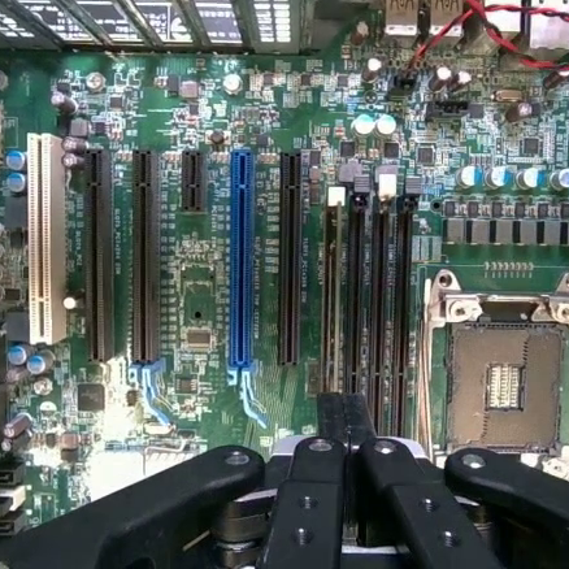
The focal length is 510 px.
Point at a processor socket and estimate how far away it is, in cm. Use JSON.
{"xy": [505, 381], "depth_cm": 22.3}
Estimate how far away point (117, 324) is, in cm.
22.0
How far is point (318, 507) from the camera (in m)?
0.09
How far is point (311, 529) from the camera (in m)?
0.08
